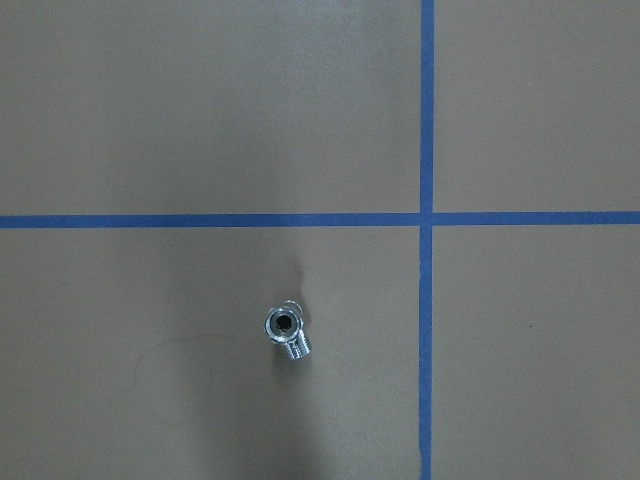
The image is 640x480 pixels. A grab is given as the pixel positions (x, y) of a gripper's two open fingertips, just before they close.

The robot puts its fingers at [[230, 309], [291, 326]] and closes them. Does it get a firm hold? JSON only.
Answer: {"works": false, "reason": "finger_hits_object"}

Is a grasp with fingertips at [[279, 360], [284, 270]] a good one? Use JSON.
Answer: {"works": true}

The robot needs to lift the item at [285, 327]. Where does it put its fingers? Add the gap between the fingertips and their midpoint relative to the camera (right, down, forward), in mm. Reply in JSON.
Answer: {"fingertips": [[257, 304], [315, 327]], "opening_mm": 46, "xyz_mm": [-24, 56, 335]}

